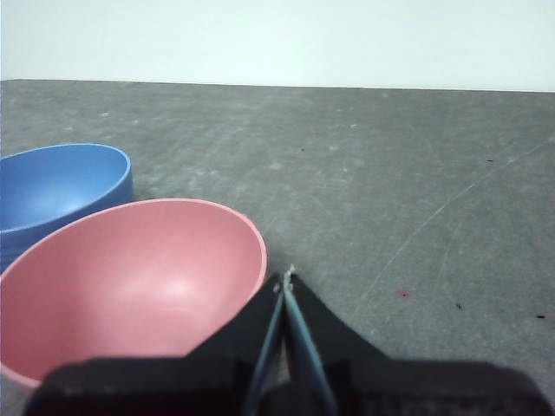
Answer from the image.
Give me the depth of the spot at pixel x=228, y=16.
Around 0.743 metres.
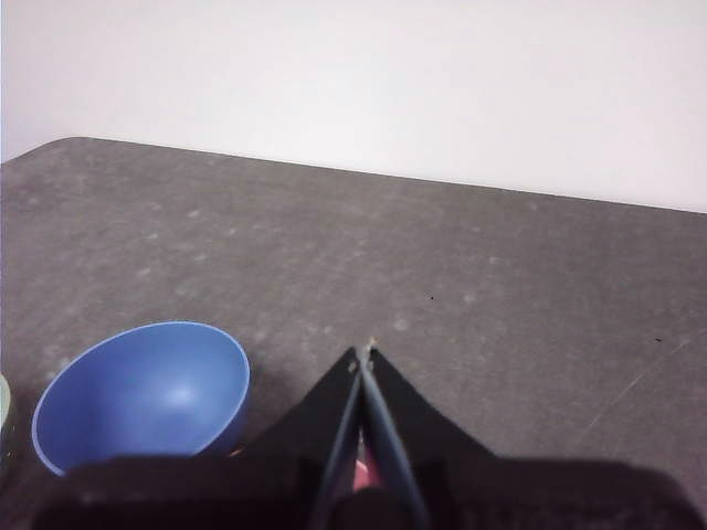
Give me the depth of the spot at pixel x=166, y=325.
Around 0.423 metres.
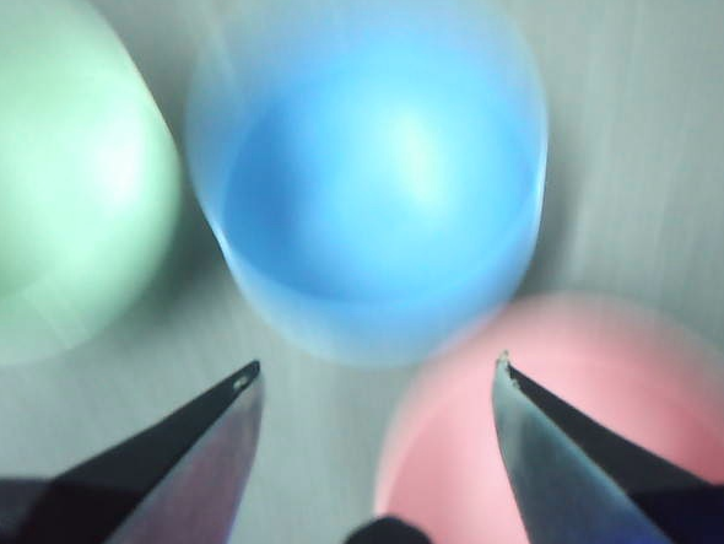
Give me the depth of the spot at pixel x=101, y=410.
Around 0.278 metres.
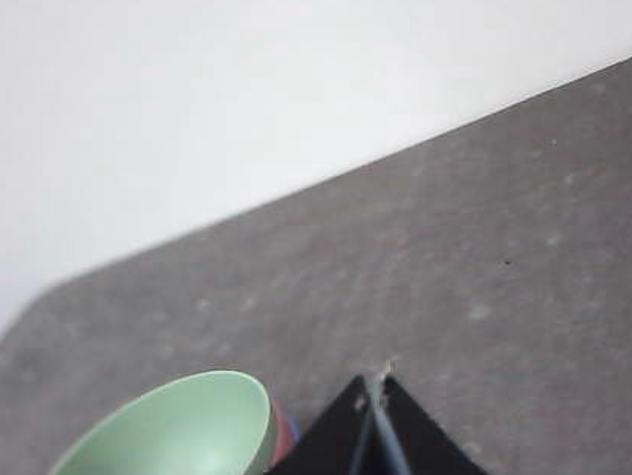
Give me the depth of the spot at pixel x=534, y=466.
Around 0.389 metres.
